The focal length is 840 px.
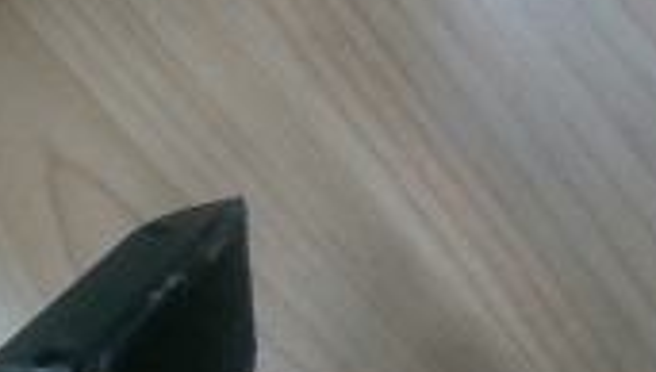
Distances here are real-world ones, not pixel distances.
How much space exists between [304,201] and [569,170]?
0.153 ft

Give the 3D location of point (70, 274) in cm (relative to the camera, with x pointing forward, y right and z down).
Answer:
(15.2, -4.3, 1.5)

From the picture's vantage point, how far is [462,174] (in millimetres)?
146

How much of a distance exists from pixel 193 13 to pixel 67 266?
5.1cm

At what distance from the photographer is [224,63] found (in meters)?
0.159

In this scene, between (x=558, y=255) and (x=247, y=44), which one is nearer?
(x=558, y=255)

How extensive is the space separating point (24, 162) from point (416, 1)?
0.248 ft

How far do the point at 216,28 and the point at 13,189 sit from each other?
0.045m

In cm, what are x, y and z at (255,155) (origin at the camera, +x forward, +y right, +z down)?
(15.3, -1.2, -0.5)

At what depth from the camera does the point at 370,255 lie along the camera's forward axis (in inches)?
5.67

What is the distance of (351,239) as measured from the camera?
14.6 cm

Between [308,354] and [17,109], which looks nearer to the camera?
[308,354]

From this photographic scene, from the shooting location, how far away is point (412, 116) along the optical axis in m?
0.150

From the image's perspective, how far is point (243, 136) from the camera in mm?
154

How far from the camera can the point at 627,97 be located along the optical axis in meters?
0.145

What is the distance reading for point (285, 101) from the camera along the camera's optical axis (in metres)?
0.155

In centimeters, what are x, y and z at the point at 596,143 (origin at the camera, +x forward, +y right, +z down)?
(14.3, 4.8, -0.8)

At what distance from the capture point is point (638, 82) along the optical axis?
0.477ft

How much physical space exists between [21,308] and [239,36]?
6.0 cm

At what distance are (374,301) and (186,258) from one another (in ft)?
0.202
